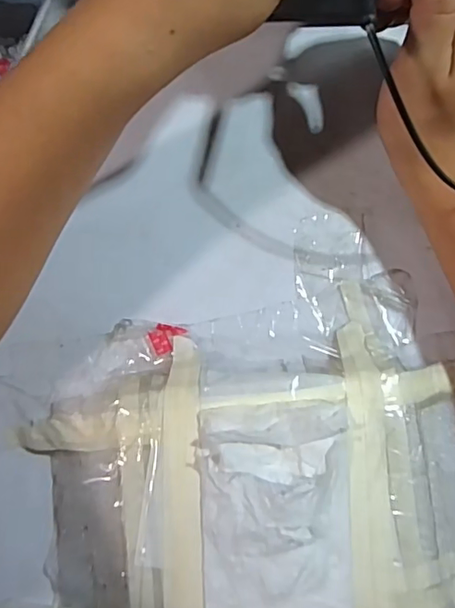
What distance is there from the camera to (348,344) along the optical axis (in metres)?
0.319

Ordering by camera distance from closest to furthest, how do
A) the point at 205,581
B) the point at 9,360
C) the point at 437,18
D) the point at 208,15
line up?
the point at 208,15
the point at 437,18
the point at 205,581
the point at 9,360

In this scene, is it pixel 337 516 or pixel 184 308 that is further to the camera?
pixel 184 308

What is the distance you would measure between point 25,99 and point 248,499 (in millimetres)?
210

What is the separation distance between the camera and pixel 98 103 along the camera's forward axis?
0.221 metres

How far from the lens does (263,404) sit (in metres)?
0.287

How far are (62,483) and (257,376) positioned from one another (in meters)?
0.128

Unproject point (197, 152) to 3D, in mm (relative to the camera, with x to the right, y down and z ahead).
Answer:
(-19, -97, 343)

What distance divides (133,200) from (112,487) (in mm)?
171

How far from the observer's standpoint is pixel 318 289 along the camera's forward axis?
0.331 meters

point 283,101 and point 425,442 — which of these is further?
point 283,101

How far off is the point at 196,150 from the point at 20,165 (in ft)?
0.456

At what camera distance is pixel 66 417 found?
31.3 centimetres

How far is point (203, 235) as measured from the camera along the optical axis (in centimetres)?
33.7

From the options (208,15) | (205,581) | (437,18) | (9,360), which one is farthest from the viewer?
(9,360)

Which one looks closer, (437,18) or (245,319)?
(437,18)

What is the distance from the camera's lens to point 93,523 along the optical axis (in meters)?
0.296

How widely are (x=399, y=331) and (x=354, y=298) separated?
33mm

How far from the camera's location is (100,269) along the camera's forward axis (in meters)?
0.334

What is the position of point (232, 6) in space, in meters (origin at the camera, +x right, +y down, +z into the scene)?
(0.002, -0.120, 0.214)

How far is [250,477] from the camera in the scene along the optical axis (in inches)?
10.72

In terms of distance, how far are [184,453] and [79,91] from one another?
0.602 ft

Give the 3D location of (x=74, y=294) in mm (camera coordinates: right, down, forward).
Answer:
(-93, -6, 331)
